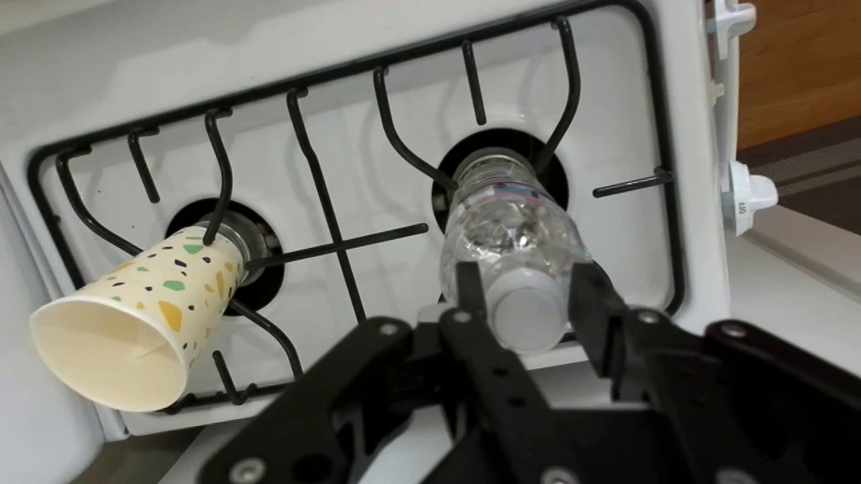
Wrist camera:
Compare the pale cap with the paper cup: which one is closer to the camera?
The pale cap
gripper aperture needed for the paper cup? No need to be exact.
83 millimetres
